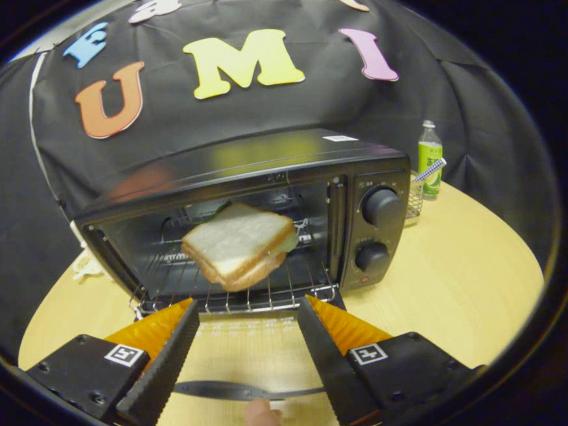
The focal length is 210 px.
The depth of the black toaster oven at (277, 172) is 141 millimeters.
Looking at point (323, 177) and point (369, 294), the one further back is point (369, 294).
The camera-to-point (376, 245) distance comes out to 181 millimeters.
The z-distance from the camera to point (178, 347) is 80 millimeters.
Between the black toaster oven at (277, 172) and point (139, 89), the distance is 692 millimeters.
